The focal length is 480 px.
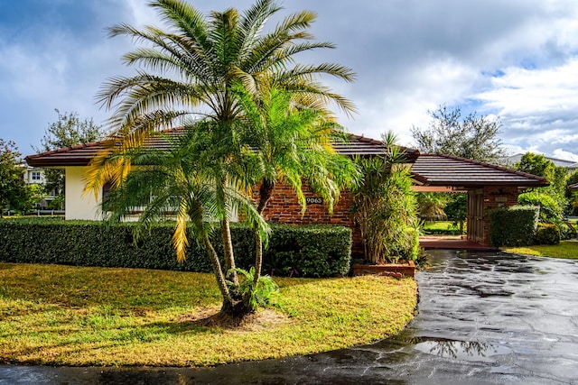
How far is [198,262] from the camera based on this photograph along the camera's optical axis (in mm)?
11492

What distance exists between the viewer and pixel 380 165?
11641 mm

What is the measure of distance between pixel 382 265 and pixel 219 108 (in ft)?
18.2

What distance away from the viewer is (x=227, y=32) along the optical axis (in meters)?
8.25

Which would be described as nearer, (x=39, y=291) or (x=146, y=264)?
(x=39, y=291)

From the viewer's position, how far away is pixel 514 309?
8586 millimetres

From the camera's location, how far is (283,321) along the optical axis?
7758mm

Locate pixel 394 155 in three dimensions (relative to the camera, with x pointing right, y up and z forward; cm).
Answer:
(254, 90, 1168)

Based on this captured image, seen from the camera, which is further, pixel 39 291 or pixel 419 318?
pixel 39 291

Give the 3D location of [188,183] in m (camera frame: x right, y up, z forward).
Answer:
(-1.46, 0.13, 6.98)

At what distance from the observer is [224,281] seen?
770cm

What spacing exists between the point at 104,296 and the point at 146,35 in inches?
198

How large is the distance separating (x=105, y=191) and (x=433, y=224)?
23120 mm

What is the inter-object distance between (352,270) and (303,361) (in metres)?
5.83

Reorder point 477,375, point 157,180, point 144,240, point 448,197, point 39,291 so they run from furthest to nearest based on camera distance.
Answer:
point 448,197, point 144,240, point 39,291, point 157,180, point 477,375

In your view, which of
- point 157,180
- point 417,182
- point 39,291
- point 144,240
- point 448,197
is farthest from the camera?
point 448,197

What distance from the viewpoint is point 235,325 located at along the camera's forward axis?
24.4 feet

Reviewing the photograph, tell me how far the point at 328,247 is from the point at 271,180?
4133 mm

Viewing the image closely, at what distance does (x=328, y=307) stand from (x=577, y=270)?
8989 mm

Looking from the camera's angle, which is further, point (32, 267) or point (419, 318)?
point (32, 267)

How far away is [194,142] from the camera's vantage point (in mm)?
7113

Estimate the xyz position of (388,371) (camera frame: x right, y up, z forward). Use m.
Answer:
(1.15, -2.06, 5.56)

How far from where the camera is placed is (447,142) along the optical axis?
3712 centimetres
